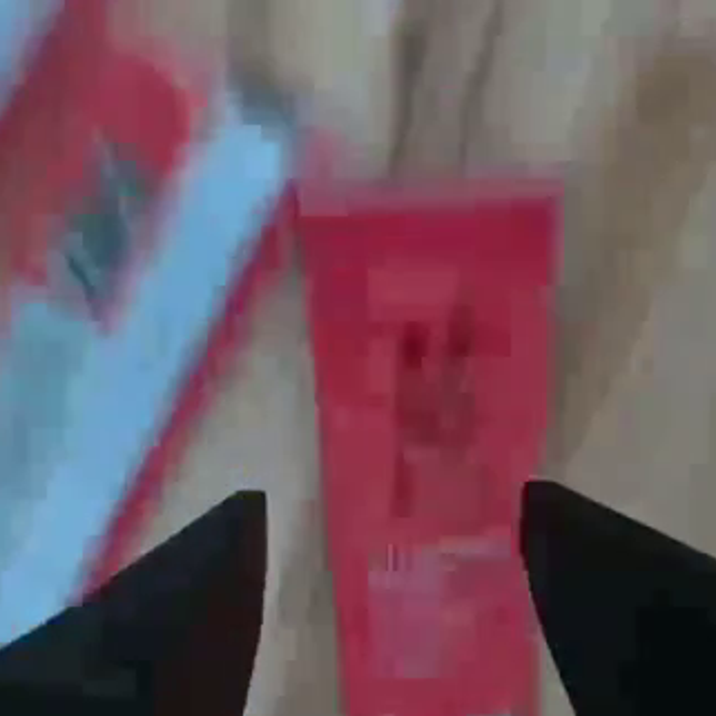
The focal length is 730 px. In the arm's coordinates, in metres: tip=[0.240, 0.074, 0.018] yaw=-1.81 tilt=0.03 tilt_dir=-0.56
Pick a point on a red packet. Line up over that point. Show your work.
Red packet: at (384, 242)
Going straight down, the gripper lands at: (394, 482)
Gap right in the picture ≈ -0.003 m
Gap up in the picture ≈ 0.041 m
Picture right, in the arm's axes = (cos(yaw), sin(yaw)) = (cos(-1.81), sin(-1.81)) = (-0.237, -0.972)
Picture up, in the arm's axes = (-sin(yaw), cos(yaw)) = (0.972, -0.237)
Move = gap right · picture right + gap up · picture up = -0.003 · (-0.237, -0.972) + 0.041 · (0.972, -0.237) = (0.041, -0.007) m
New position = tip + move = (0.240, 0.074) + (0.041, -0.007) = (0.281, 0.067) m
Length of the move = √(0.041² + (-0.007)²) = 0.042 m
Lined up to begin with (within 0.02 m)? 0.042 ≥ 0.02, so no
